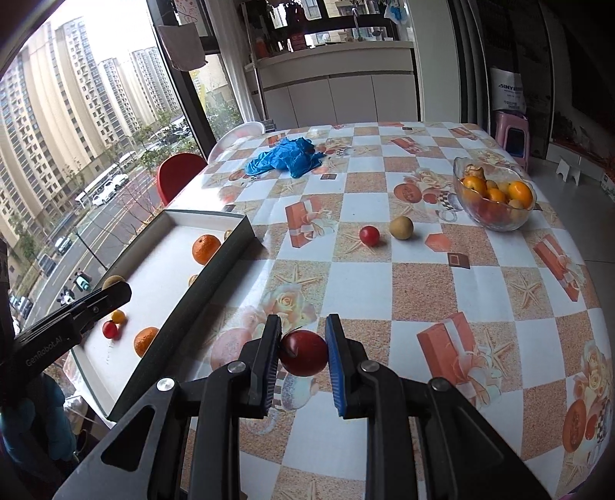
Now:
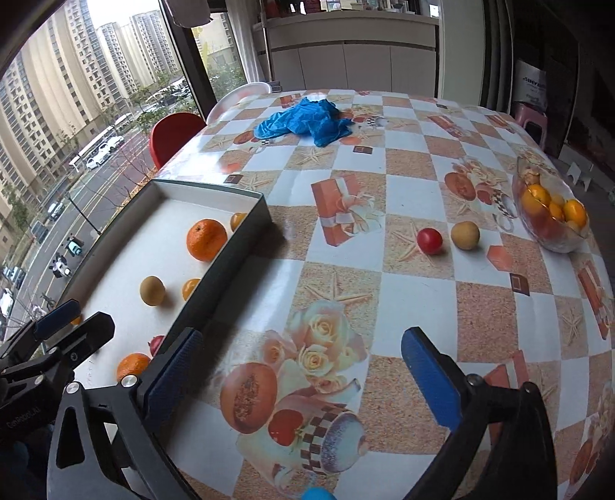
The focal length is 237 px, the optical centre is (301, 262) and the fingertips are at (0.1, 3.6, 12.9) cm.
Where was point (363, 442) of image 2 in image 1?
[314, 383]
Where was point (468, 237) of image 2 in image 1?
[400, 228]
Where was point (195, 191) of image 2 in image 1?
[198, 217]
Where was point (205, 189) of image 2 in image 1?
[205, 215]
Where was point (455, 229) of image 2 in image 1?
[391, 224]
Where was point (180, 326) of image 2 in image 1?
[184, 305]
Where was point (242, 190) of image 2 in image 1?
[232, 213]
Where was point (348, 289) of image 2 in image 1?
[305, 274]
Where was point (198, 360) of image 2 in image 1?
[197, 332]
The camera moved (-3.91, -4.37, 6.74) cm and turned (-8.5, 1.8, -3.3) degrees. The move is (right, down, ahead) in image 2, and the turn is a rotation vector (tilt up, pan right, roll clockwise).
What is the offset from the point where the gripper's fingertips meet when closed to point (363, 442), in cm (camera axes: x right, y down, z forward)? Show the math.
Match in image 1: (314, 383)
Lens distortion: too large to triangulate
Estimated depth: about 11.3 cm
Right of the camera: about 3.9 cm
Down from the camera: about 11.2 cm
Offset = (right, down, depth) - fingertips = (3.9, 11.2, 11.3) - (0.1, 3.6, 12.9) = (3.8, 7.6, -1.6) cm
If I closed now, would that point be between the fingertips? no
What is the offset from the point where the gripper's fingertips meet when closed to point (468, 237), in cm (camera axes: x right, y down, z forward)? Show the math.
Match in image 1: (400, 228)
Lens distortion: too large to triangulate
Estimated depth: about 16.1 cm
Right of the camera: about 14.0 cm
Down from the camera: about -2.1 cm
Offset = (right, down, depth) - fingertips = (14.0, -2.1, 16.1) - (0.1, 3.6, 12.9) = (13.9, -5.7, 3.2) cm
If I closed now, would that point be between the fingertips? no
